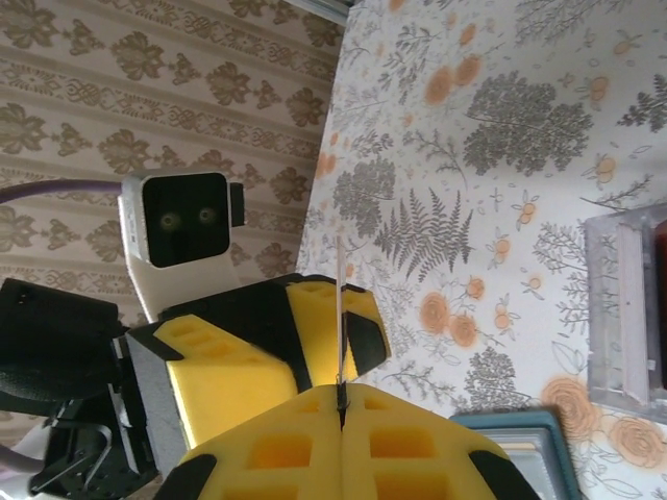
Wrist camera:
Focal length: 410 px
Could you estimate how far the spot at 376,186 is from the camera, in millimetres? 517
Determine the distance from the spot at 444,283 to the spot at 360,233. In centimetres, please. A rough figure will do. 17
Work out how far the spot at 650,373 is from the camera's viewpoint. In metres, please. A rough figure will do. 0.19
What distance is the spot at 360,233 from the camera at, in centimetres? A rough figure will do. 54
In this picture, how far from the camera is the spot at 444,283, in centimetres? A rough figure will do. 39
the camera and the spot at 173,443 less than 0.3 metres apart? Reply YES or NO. YES
